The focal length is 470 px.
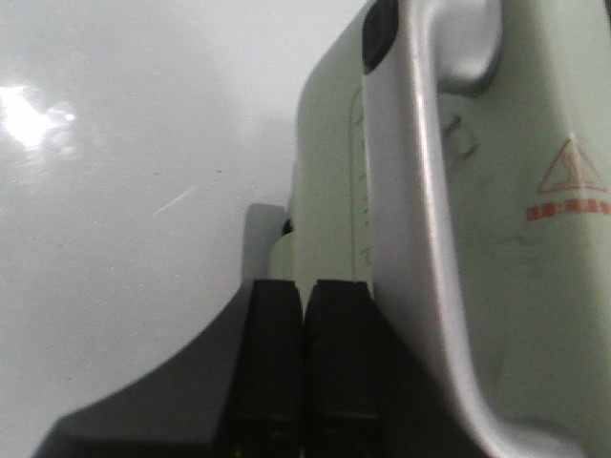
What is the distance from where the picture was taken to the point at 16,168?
27.7 cm

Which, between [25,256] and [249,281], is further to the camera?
[25,256]

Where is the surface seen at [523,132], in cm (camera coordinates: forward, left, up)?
(12.8, -5.9, 2.1)

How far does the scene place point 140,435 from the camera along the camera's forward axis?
0.058m

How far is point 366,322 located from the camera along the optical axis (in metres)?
0.098

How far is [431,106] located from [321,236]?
0.284 feet

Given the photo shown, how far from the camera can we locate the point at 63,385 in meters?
0.254

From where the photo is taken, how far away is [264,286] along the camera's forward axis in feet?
0.374

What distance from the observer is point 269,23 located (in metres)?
0.422

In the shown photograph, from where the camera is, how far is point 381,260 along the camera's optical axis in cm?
11.2

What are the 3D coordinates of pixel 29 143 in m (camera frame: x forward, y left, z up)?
(0.285, 0.168, 0.039)

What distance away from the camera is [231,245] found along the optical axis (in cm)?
33.3

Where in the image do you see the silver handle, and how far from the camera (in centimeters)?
(430, 191), 10.4 centimeters

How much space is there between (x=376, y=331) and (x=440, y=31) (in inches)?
3.11

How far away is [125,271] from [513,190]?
23.7 cm

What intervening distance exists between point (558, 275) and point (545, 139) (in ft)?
0.115

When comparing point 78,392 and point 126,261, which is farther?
point 126,261

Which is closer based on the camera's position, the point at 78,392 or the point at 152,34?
the point at 78,392
